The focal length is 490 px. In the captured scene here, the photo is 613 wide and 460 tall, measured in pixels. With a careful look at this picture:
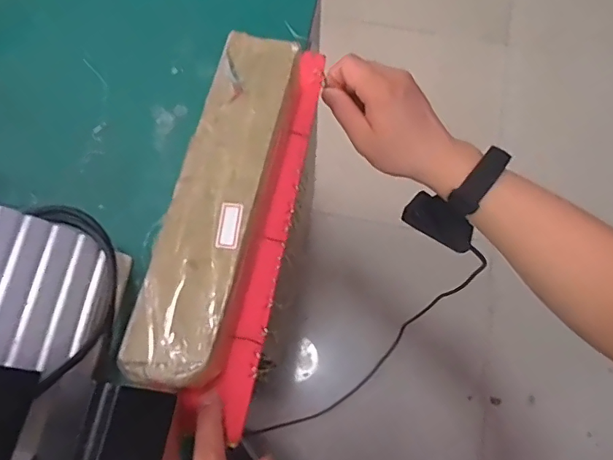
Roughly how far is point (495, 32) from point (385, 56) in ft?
1.24

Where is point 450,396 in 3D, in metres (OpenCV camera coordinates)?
(0.324, 0.374, 1.102)

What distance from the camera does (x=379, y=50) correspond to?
1.78m

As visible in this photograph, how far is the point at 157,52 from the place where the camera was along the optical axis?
50.0 cm

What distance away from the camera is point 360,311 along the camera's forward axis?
1.16m

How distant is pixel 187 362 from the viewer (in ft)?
1.06

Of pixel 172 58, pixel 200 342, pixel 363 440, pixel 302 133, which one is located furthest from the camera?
pixel 363 440

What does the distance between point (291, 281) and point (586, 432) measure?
0.70m

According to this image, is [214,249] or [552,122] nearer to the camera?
[214,249]

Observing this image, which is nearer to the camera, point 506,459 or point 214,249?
point 214,249

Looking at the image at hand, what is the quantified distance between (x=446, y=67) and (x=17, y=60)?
5.157 feet

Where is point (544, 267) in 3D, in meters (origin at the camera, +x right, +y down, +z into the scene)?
(0.206, 0.033, 0.425)

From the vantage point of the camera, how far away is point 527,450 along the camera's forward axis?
1.06m

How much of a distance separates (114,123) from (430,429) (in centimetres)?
93.8

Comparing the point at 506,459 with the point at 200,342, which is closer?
the point at 200,342

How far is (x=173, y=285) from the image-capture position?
13.32 inches

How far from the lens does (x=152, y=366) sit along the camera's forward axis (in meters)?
0.32

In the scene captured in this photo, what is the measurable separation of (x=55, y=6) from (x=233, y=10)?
0.610ft

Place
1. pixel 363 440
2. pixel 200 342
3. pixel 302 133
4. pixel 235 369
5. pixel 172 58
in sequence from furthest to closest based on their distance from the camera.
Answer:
pixel 363 440
pixel 172 58
pixel 302 133
pixel 235 369
pixel 200 342

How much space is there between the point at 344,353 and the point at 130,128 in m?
0.81

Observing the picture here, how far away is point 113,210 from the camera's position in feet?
1.45

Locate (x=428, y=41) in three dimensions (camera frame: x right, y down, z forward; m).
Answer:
(0.437, -0.675, 1.756)

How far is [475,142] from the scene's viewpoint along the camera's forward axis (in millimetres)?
1823
